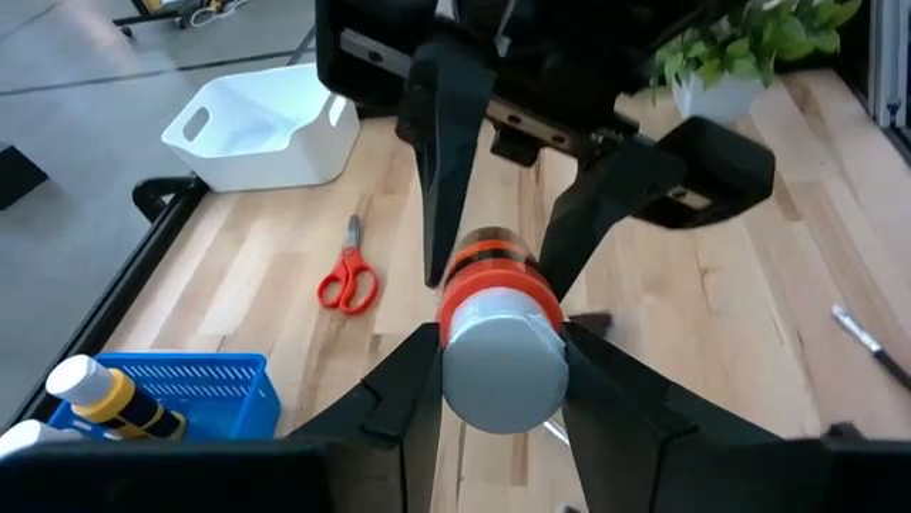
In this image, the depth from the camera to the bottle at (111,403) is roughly 0.30 m.
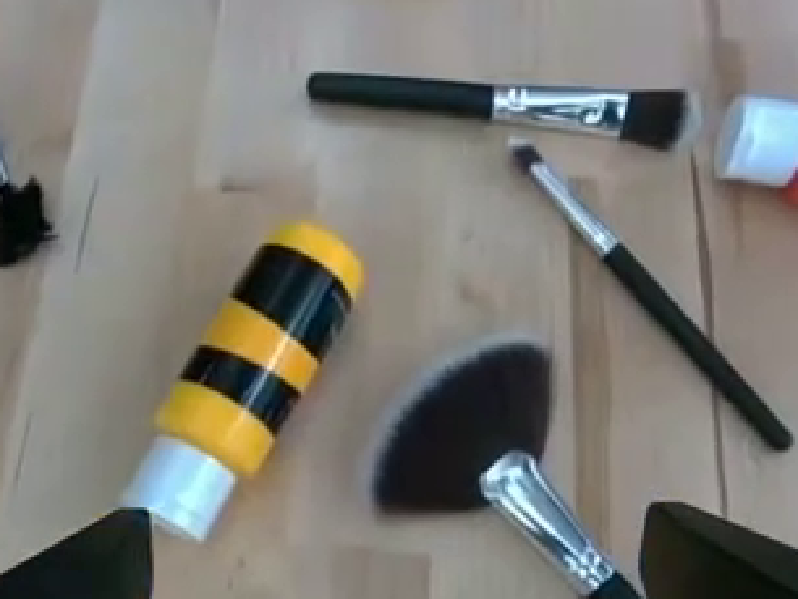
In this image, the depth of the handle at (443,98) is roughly 0.30 m.
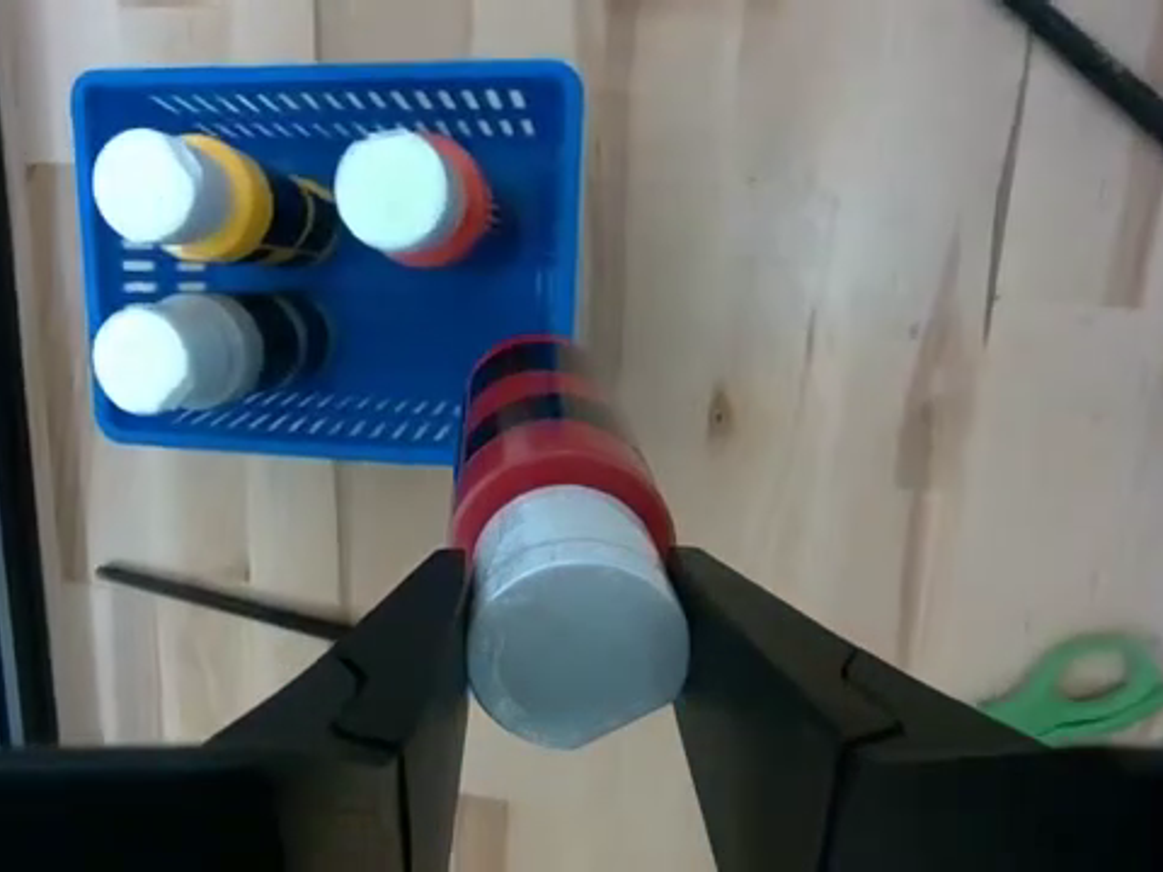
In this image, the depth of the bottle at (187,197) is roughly 0.19 m.
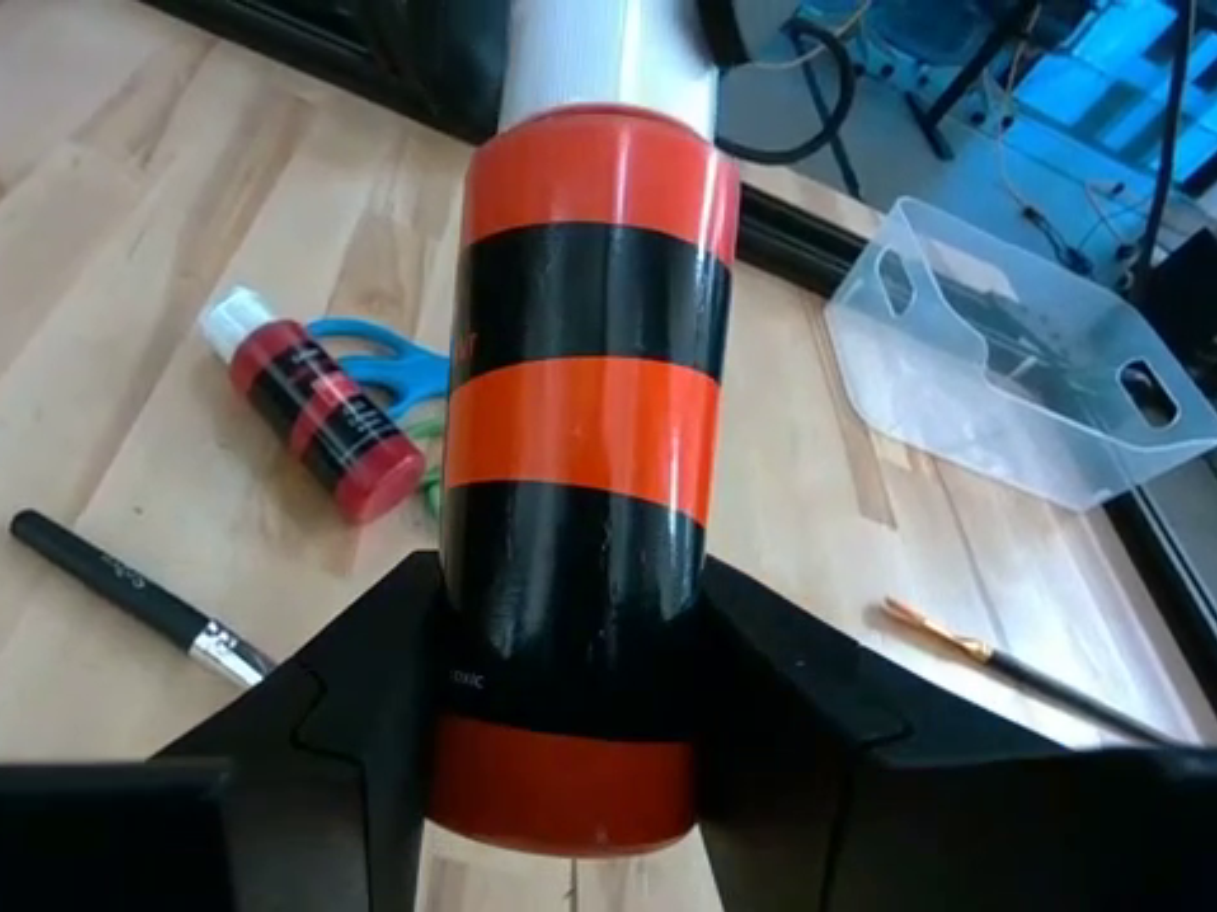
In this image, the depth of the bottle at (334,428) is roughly 0.28 m.
